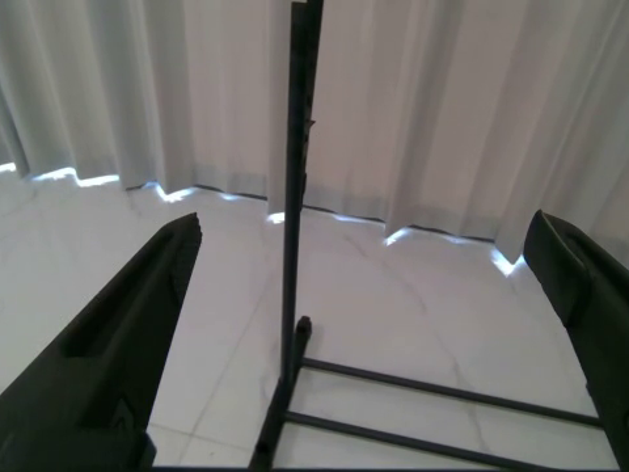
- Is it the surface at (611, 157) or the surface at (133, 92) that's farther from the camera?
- The surface at (133, 92).
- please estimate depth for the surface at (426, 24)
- 1.103 metres.
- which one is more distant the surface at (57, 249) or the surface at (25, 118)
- The surface at (25, 118).
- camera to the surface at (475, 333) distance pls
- 1.104 metres.
